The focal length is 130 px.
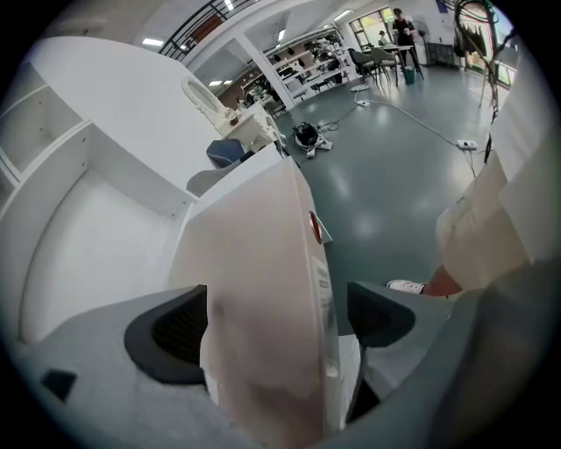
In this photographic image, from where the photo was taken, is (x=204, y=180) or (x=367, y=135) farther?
(x=367, y=135)

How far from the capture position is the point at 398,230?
0.70m

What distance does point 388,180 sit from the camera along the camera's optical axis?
2.865 feet

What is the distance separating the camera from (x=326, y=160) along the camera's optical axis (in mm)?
1338

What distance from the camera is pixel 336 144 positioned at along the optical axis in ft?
4.56

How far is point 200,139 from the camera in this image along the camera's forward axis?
0.91 m

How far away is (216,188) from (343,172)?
1.15 meters

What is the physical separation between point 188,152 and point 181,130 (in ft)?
0.73

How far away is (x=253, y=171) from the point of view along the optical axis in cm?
33.3

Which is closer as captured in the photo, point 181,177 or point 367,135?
point 181,177

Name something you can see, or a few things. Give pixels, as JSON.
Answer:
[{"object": "beige folder", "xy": [263, 263]}]

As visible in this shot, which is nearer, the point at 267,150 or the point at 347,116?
the point at 267,150

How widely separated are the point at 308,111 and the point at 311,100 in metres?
0.89

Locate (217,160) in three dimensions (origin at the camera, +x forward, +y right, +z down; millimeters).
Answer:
(936, -491, -486)

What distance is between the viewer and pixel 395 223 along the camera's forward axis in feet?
2.38

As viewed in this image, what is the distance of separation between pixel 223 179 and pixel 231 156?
0.71 metres

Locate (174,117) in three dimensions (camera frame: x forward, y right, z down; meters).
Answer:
(0.700, -0.814, -0.803)

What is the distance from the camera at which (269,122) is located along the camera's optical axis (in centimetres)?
158.8
